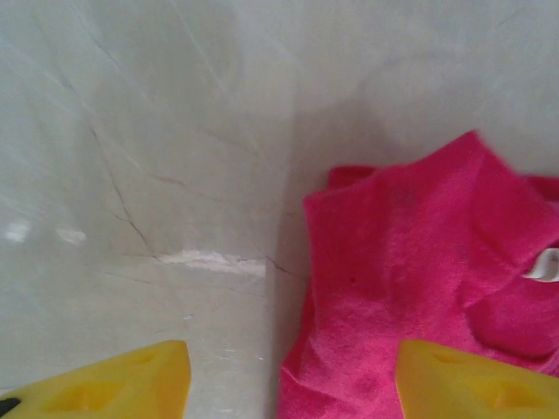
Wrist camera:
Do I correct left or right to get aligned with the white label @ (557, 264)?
right
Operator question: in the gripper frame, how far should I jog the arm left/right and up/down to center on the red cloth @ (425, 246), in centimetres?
It's 3.5 centimetres to the right and 2.4 centimetres up.
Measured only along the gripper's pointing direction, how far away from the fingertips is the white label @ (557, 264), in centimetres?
Around 3.8 centimetres forward.
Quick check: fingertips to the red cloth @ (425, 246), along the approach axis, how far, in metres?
Roughly 0.016 metres.
